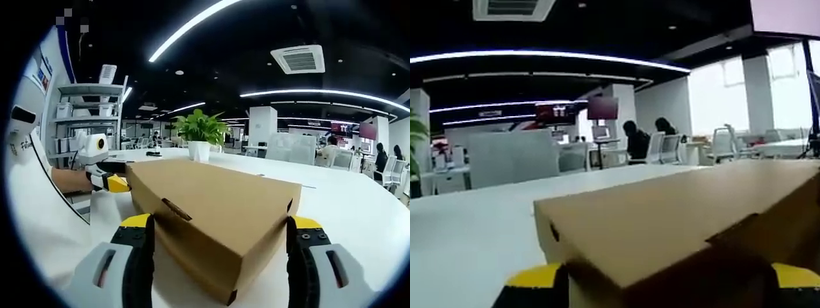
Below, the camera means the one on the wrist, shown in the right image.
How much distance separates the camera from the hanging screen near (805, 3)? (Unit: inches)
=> about 24.4 in
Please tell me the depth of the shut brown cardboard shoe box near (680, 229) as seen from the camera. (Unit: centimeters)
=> about 10.3 cm
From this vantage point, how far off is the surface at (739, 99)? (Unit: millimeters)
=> about 4720 mm
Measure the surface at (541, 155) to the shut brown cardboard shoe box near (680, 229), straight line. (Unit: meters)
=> about 1.158 m
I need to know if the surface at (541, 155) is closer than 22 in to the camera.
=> no
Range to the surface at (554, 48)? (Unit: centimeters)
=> about 401.6 cm
